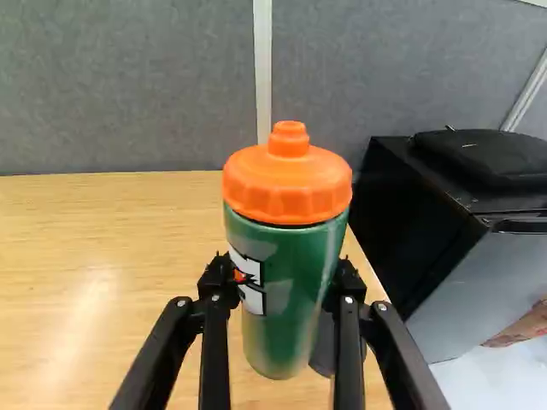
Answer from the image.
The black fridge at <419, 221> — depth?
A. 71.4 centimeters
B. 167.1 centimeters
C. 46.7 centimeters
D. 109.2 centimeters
C. 46.7 centimeters
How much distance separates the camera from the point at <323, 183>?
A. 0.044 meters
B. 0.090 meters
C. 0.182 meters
B. 0.090 meters
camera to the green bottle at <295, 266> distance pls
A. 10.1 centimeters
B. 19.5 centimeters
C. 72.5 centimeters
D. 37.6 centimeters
A. 10.1 centimeters
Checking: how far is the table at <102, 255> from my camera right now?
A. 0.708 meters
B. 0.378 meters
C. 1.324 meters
B. 0.378 meters
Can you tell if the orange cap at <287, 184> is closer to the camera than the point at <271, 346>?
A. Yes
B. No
A. Yes
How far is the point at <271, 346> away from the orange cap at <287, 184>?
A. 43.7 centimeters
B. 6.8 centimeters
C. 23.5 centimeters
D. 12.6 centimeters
D. 12.6 centimeters
